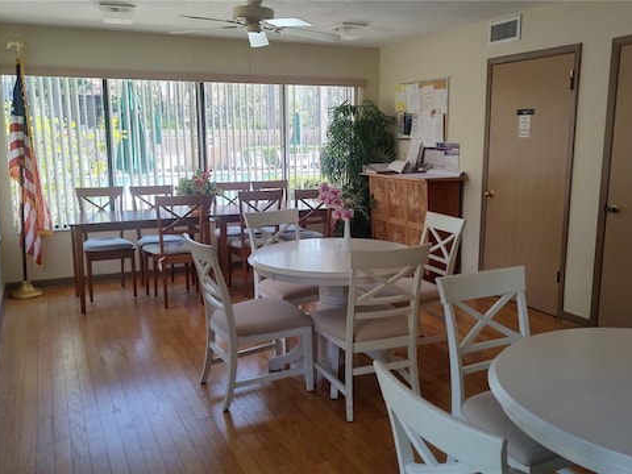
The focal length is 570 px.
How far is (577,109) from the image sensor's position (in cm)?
406

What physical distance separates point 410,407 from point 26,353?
132 inches

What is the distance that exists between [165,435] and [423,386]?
1421mm

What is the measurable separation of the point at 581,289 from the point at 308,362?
7.36 ft

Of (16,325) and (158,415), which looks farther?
(16,325)

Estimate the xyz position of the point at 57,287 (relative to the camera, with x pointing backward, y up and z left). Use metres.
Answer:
(-5.48, -0.48, 2.45)

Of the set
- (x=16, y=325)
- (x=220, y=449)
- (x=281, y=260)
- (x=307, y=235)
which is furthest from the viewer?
(x=307, y=235)

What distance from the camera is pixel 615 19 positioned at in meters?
3.73

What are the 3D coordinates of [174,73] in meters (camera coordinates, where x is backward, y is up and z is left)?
(-5.64, 1.60, 1.38)

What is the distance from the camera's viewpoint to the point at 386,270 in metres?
2.99

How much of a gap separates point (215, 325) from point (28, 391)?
1149 millimetres

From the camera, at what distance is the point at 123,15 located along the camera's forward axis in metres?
4.29

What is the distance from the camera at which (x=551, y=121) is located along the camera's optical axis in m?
4.29

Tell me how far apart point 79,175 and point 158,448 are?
11.9 ft

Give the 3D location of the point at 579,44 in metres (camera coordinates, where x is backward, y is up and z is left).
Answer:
(-3.99, 1.36, -1.87)

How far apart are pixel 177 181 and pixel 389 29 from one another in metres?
2.57

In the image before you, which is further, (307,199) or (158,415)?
(307,199)

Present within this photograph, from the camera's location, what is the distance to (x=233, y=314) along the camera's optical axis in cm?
305

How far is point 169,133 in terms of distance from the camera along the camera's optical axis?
19.0ft

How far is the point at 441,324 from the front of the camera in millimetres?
4303

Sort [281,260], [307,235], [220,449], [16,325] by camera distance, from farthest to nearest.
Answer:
[307,235], [16,325], [281,260], [220,449]

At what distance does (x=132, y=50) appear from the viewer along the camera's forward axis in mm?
5457
